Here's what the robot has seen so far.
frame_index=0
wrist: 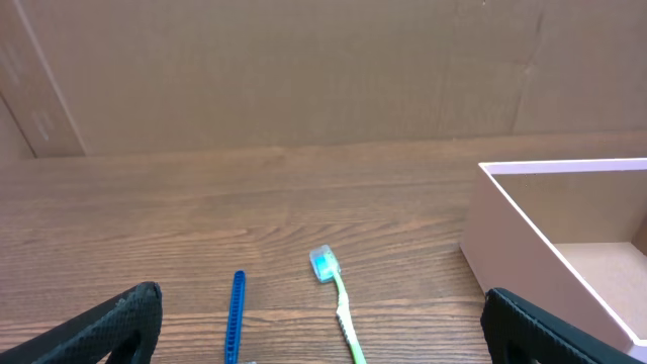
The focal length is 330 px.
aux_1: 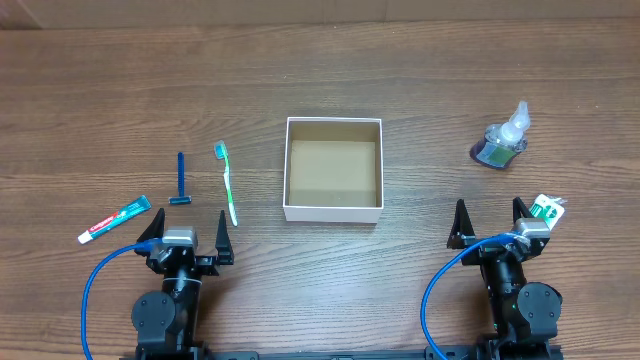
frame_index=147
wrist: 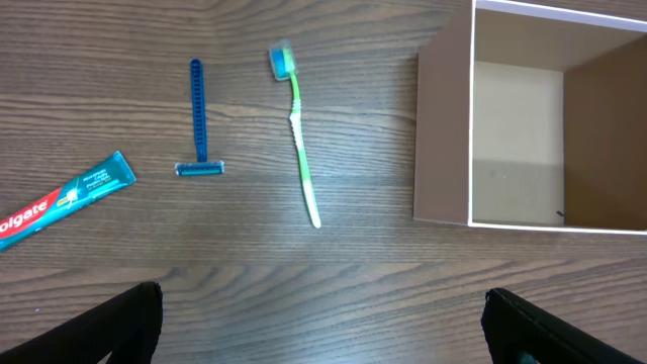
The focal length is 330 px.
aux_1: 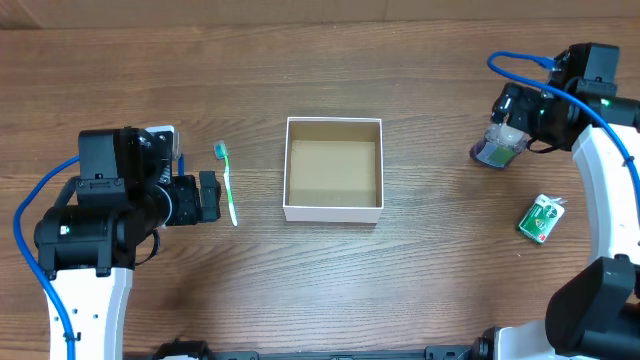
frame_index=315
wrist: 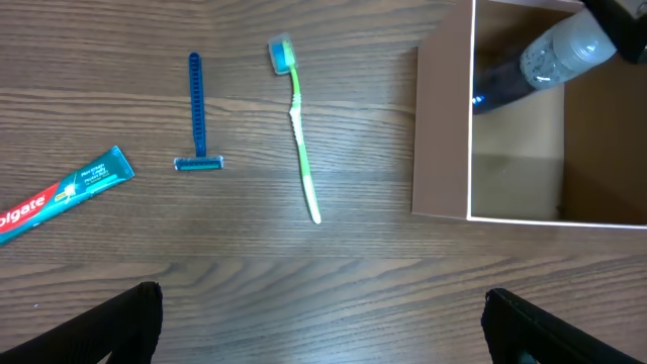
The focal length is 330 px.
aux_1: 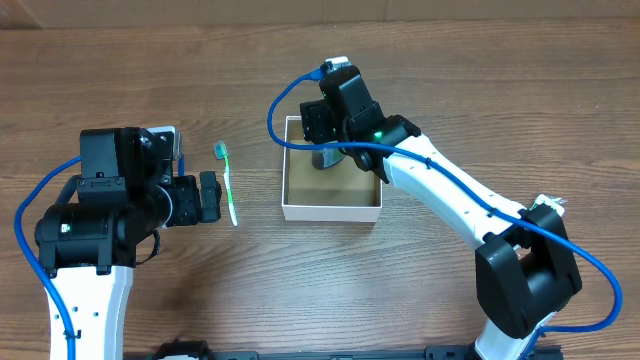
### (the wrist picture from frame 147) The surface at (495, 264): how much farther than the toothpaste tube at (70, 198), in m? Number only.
0.070

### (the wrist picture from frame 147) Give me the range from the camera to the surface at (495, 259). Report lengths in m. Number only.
0.360

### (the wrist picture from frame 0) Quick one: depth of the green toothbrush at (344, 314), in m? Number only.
0.280

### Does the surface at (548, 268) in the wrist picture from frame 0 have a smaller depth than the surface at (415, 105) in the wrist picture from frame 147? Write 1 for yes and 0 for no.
1

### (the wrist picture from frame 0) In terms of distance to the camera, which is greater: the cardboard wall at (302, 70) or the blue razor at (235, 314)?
cardboard wall

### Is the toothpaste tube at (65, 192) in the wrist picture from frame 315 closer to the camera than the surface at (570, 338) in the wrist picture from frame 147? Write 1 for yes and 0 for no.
0

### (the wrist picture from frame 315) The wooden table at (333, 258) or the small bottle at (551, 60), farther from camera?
wooden table

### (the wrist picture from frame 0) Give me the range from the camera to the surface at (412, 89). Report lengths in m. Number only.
0.570

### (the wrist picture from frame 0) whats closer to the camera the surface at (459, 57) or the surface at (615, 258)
surface at (615, 258)

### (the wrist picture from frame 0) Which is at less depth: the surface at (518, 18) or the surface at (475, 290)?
surface at (475, 290)

